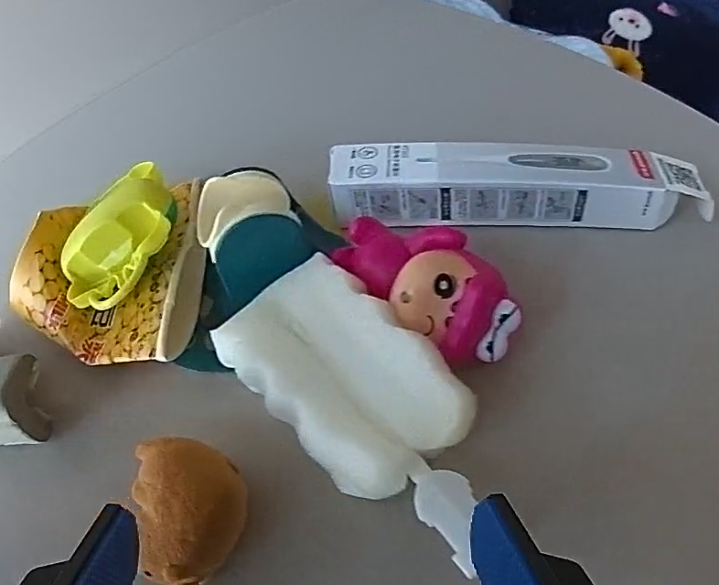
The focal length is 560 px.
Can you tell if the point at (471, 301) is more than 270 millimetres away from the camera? no
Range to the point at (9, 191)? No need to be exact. about 314 millimetres
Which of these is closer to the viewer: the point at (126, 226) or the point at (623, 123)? the point at (126, 226)
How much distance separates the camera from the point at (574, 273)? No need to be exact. about 214 millimetres
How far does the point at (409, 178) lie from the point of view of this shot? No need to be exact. about 219 millimetres
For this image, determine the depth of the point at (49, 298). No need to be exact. about 197 millimetres
